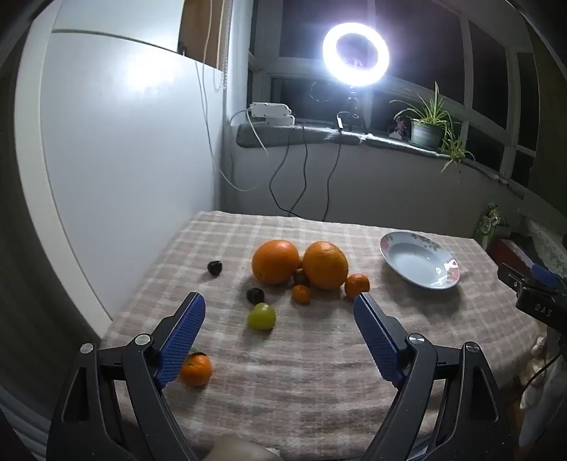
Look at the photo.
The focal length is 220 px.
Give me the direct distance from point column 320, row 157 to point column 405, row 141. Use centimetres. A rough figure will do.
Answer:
I'd say 44 centimetres.
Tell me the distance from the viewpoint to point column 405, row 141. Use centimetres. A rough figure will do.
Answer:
Depth: 76 centimetres.
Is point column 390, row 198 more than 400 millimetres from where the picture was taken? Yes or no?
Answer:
yes
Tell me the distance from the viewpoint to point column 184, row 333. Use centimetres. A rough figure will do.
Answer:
9 centimetres from the camera.
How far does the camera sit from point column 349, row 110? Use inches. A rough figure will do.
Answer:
Around 28 inches.
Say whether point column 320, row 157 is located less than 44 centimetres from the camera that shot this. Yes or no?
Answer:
no
